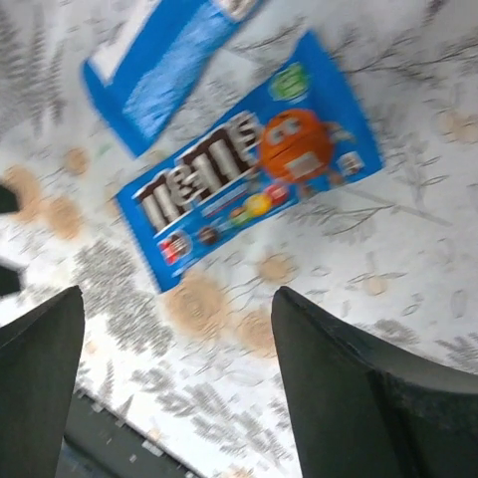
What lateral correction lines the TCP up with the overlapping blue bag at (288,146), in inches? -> right: 1.9 inches
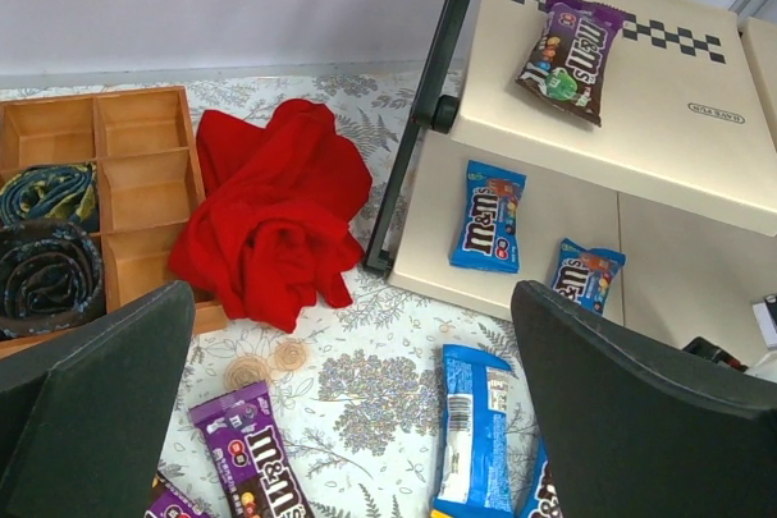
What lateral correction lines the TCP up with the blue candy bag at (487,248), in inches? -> right: 4.7 inches
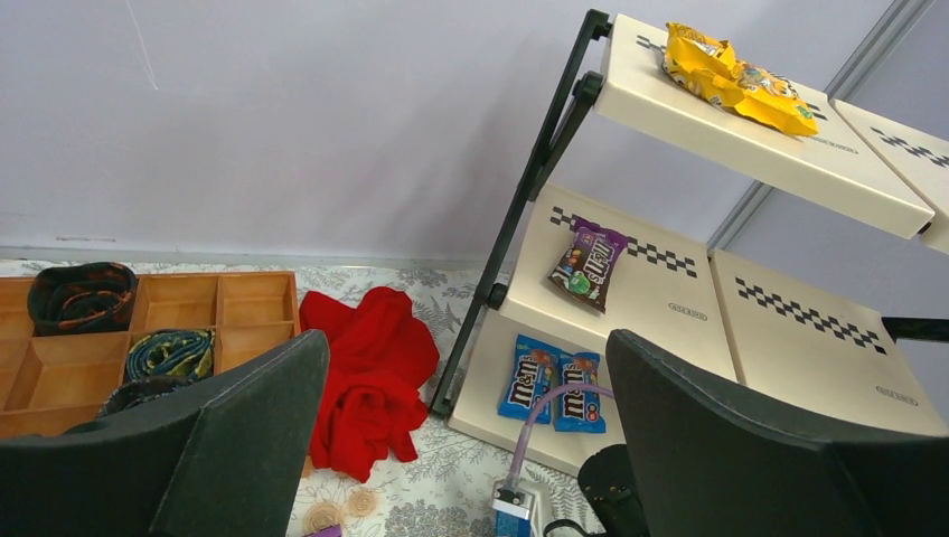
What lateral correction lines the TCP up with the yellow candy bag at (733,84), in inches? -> right: 7.1 inches
